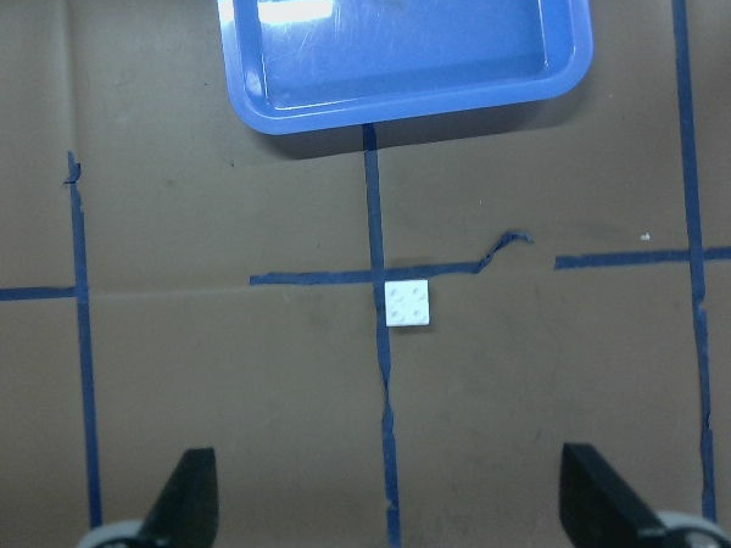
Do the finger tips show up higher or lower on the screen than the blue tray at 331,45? lower
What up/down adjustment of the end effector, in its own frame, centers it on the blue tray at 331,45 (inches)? up by 7.7 inches
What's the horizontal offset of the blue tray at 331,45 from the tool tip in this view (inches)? left by 0.9 inches
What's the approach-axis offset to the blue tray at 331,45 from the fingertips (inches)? around 11.8 inches
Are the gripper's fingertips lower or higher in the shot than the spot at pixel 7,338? lower
